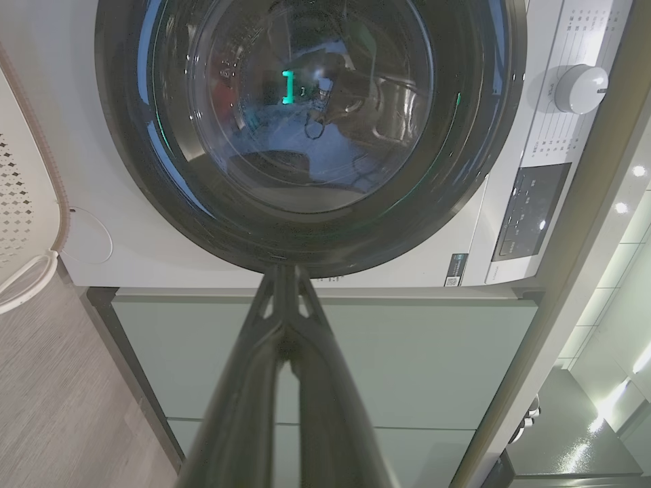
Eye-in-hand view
viewer distance to the door at <309, 122> (cm) = 43.9
viewer distance to the surface at <560, 234> (cm) = 54.3
viewer distance to the surface at <431, 299> (cm) = 60.2
